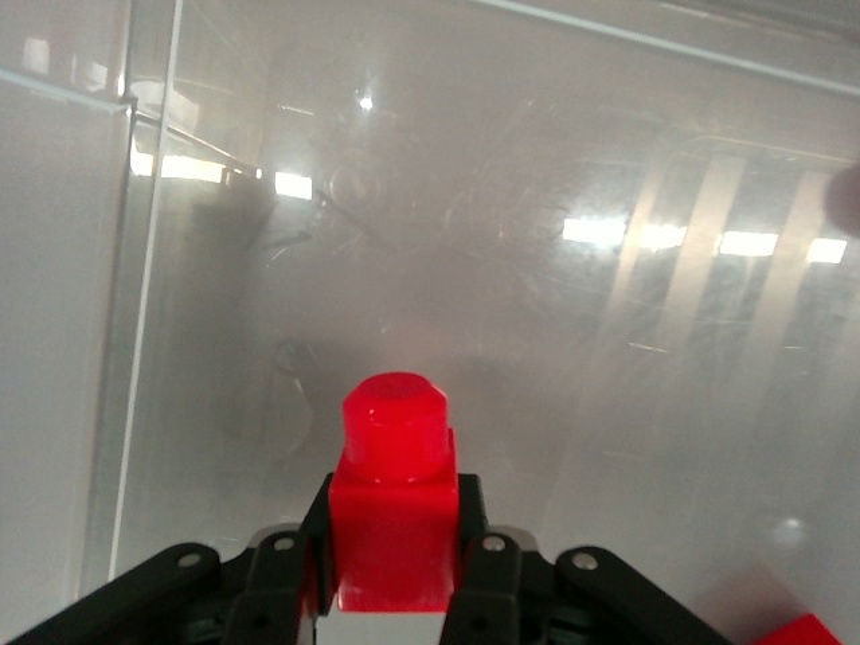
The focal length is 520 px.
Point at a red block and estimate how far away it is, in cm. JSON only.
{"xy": [393, 464], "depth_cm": 12.3}
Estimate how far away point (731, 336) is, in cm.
18.1
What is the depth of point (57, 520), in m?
0.199
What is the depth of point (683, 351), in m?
0.182
